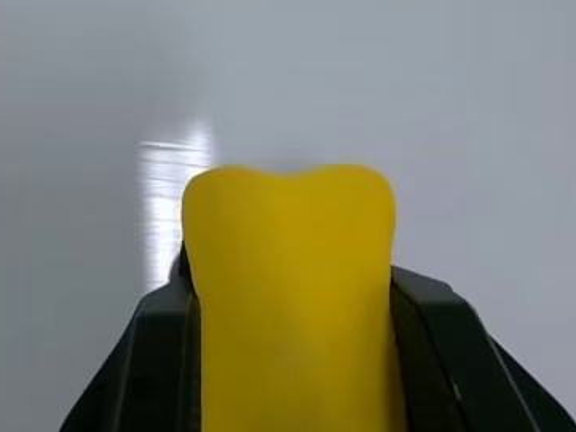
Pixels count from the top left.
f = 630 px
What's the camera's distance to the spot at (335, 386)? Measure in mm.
Roughly 84 mm from the viewpoint.
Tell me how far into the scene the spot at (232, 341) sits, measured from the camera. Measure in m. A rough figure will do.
The camera is 0.08 m from the spot at (232, 341).
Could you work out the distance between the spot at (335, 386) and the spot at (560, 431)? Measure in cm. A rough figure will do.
My estimate is 3 cm.
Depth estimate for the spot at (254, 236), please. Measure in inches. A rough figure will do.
I'd say 4 in.
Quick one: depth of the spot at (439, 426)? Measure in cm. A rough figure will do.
That's 7 cm.
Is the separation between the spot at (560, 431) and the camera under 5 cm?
no
